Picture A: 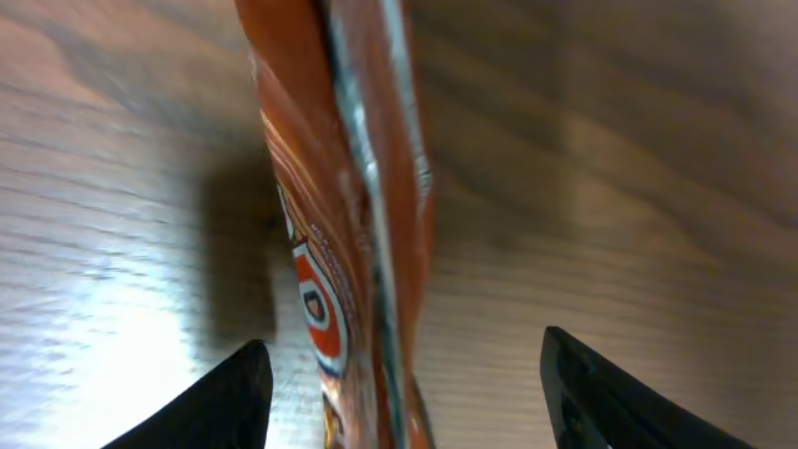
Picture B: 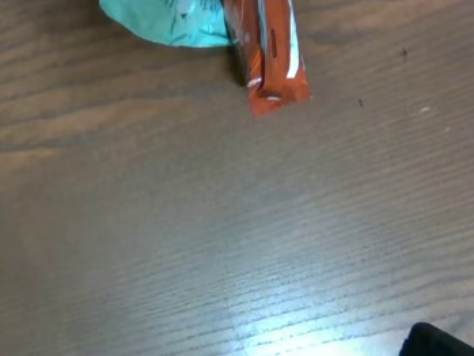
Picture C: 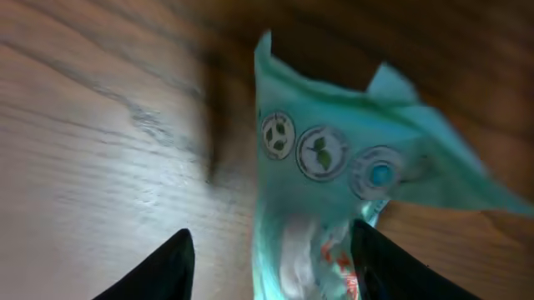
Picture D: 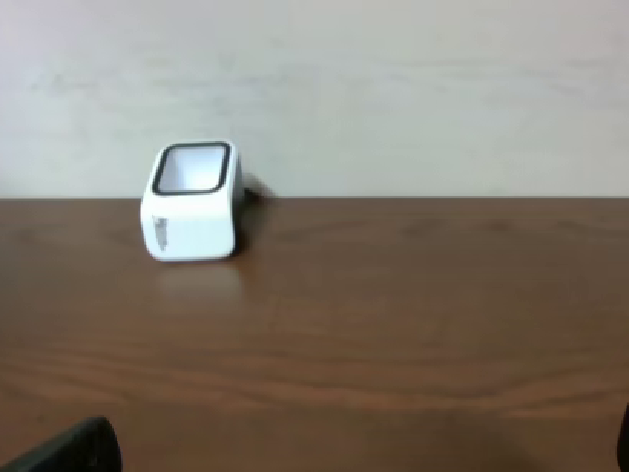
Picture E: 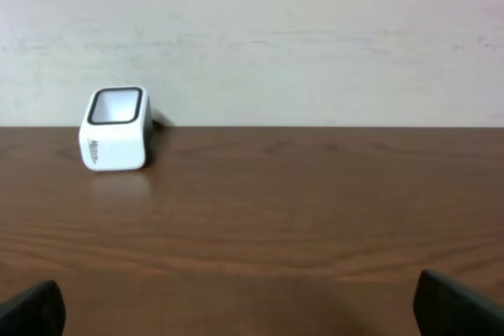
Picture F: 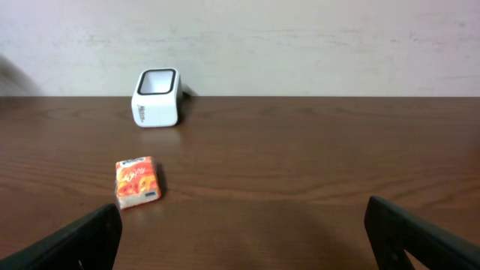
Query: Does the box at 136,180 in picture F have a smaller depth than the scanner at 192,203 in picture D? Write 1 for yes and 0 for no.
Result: 1
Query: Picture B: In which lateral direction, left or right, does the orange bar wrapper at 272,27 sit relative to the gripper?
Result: right
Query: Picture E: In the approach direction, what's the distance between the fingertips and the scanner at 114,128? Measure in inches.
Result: 14.9 inches
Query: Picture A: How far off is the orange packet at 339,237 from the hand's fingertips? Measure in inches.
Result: 1.3 inches
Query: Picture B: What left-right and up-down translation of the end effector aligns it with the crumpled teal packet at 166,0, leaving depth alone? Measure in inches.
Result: 0.4 inches left, 2.4 inches up
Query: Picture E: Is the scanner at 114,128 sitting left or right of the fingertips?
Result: left
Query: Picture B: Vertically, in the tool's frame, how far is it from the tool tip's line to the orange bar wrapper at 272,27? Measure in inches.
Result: 1.9 inches up
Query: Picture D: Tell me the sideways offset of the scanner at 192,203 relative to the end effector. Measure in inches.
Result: 6.2 inches left
